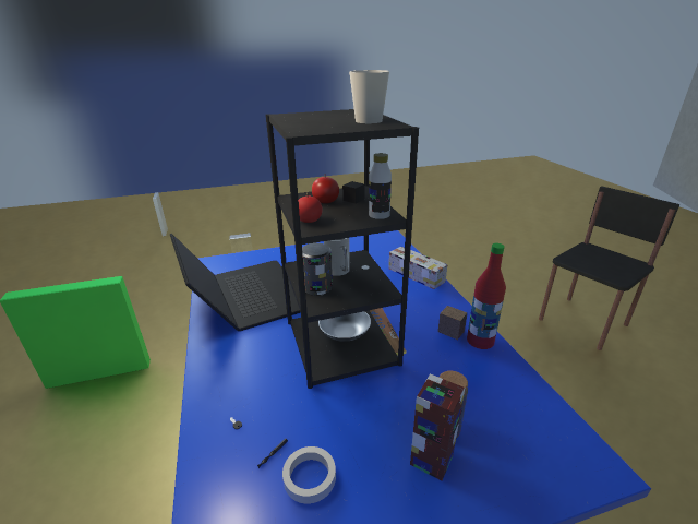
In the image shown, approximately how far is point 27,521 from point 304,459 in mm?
1576

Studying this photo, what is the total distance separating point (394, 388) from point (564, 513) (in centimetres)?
40.9

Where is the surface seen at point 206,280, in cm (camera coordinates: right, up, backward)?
(-45.2, -5.7, -126.9)

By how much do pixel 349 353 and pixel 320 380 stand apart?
120mm

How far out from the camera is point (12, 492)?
1.712m

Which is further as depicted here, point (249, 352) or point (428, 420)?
point (249, 352)

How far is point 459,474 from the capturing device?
789mm

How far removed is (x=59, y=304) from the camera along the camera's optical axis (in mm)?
2028

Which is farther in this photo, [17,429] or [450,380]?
[17,429]

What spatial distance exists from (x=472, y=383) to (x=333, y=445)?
382 millimetres

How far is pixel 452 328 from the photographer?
1.135 meters

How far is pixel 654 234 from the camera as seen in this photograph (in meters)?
2.362

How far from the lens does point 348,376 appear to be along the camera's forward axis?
1017mm

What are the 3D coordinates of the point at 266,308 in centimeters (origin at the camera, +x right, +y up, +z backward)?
(-26.0, -14.7, -126.5)

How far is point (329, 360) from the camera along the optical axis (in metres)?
1.051

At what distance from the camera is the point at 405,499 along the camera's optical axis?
74.7 cm

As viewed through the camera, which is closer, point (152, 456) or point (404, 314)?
point (404, 314)
